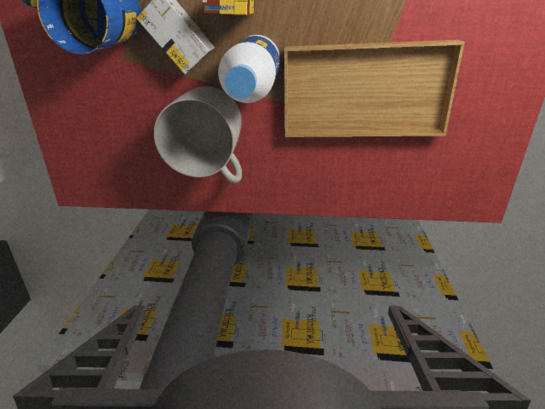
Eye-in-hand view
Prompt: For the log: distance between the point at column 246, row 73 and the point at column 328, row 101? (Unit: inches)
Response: 7

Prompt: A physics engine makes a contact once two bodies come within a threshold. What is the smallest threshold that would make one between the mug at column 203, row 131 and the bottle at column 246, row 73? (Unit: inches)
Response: 1

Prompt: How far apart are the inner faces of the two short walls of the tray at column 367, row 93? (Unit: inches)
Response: 8

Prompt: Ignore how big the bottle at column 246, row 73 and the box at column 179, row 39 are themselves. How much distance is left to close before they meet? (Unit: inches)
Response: 1

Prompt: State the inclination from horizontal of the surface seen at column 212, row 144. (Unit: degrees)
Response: 0

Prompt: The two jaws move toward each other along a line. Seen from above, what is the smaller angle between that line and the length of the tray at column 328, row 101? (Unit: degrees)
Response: 2

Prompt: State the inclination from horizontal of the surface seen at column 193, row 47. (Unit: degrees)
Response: 0

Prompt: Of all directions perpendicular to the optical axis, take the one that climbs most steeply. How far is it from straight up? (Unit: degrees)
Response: 61

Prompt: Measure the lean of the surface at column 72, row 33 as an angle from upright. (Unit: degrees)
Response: 1

